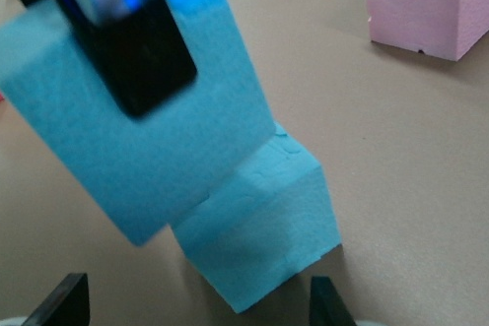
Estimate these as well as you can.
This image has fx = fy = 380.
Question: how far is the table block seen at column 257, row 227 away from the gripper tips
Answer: 0.038 metres

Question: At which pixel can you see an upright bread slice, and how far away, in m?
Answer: upright bread slice not visible

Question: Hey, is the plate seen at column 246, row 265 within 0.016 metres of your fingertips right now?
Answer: not in this picture

